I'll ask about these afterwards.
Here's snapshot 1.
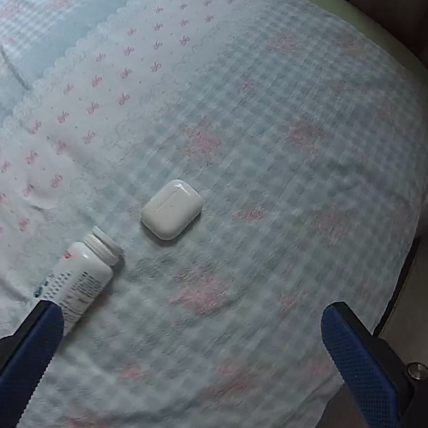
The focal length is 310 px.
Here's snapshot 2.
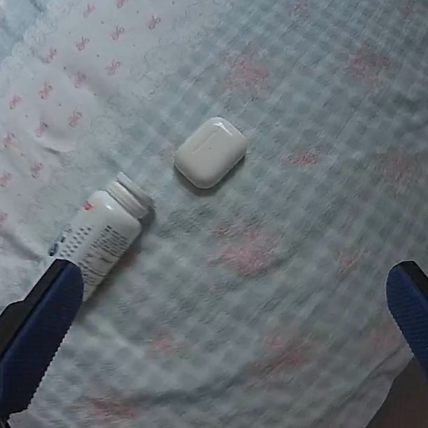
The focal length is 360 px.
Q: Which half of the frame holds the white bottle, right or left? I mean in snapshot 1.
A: left
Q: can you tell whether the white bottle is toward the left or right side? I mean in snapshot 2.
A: left
